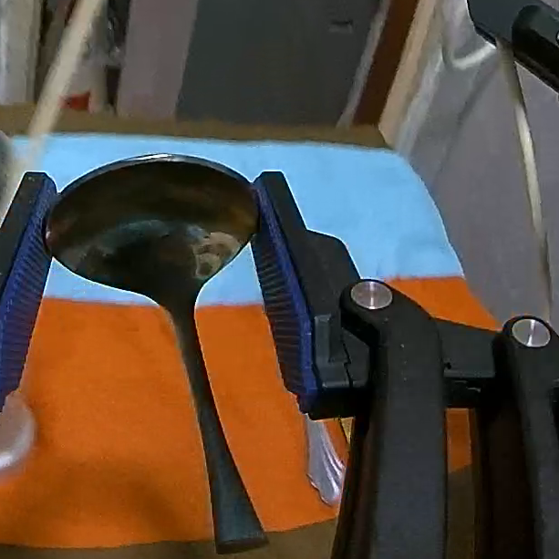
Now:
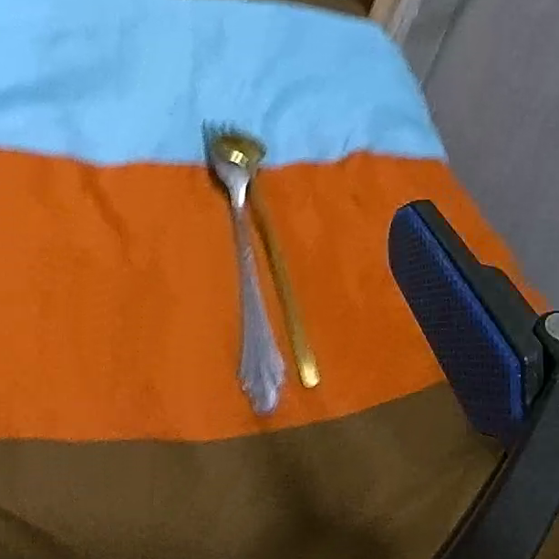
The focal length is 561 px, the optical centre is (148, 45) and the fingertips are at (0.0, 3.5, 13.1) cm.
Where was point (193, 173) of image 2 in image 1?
[256, 316]
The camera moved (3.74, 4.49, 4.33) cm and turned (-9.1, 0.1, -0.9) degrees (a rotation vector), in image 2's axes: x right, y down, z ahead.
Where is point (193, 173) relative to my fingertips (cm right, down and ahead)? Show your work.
Same point in image 1: (256, 316)
Lens distortion: too large to triangulate
Depth by eye ≈ 29.6 cm
Right of the camera = (x - centre x) · depth / focal length = (193 - 148) · 29.6 / 561 = 2.4 cm
Down from the camera = (y - centre y) · depth / focal length = (173 - 45) · 29.6 / 561 = 6.8 cm
Offset = (right, down, depth) - fingertips = (2.4, 6.8, 29.6) - (0.0, 3.5, 13.1) = (2.4, 3.3, 16.5) cm
Is that point where the fingertips would close? no
